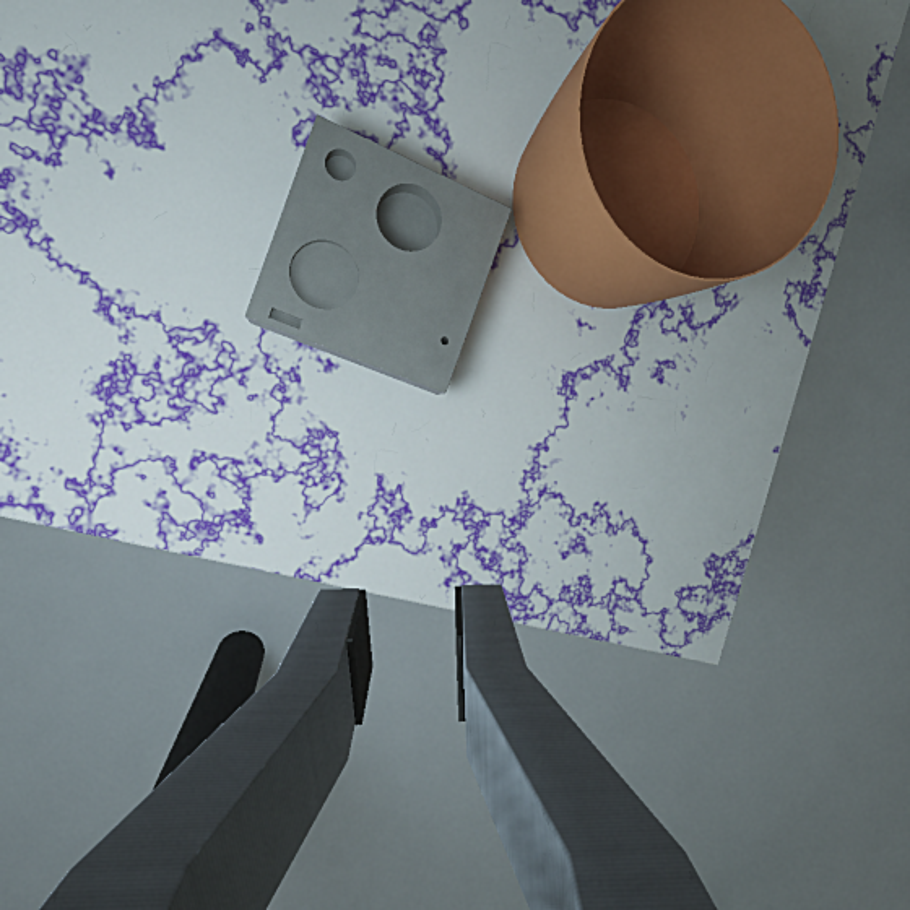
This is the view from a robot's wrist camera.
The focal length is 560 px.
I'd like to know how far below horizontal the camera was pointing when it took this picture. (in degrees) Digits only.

76

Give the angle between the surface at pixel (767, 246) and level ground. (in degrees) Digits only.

89

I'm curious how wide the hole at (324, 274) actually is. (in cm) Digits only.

5

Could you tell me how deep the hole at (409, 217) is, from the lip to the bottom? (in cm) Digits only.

2

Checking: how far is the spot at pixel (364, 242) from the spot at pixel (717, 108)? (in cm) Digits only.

31

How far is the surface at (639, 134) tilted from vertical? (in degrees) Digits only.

90

